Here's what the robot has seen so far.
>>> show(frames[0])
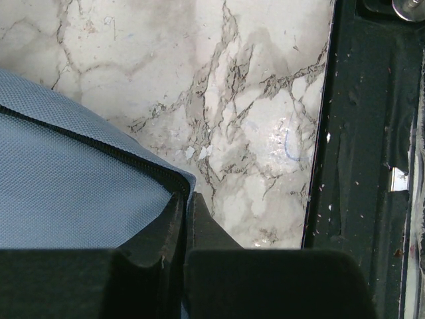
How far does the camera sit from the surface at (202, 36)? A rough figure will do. approx. 0.21 meters
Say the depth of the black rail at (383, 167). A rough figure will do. approx. 0.20 meters
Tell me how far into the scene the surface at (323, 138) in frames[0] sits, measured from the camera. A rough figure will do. approx. 0.20 meters
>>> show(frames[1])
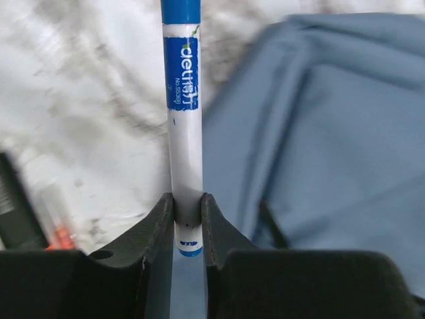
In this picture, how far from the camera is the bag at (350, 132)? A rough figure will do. approx. 0.22 meters
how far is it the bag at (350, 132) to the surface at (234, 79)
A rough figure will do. approx. 0.09 meters
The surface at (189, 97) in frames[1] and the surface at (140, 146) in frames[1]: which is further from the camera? the surface at (140, 146) in frames[1]
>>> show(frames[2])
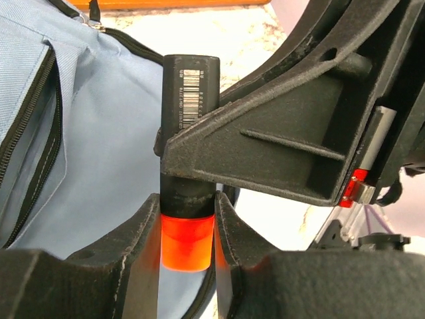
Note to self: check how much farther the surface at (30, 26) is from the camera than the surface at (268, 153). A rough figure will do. approx. 0.08 meters
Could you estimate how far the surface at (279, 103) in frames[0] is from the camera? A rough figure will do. approx. 0.20 meters
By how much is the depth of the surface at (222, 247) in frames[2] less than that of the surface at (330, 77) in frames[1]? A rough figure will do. 0.13 meters
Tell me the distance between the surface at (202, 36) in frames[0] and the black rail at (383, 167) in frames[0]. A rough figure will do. approx. 0.16 meters
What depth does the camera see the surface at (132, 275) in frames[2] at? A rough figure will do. approx. 0.07 meters
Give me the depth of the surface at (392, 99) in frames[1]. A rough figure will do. approx. 0.22 meters
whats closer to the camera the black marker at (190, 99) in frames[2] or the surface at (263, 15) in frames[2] the black marker at (190, 99) in frames[2]
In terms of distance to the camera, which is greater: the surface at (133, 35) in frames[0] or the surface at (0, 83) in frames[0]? the surface at (133, 35) in frames[0]
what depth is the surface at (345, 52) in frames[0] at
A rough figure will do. approx. 0.21 meters
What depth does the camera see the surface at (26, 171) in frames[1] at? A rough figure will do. approx. 0.20 meters
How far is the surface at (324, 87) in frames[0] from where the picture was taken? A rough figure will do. approx. 0.21 meters
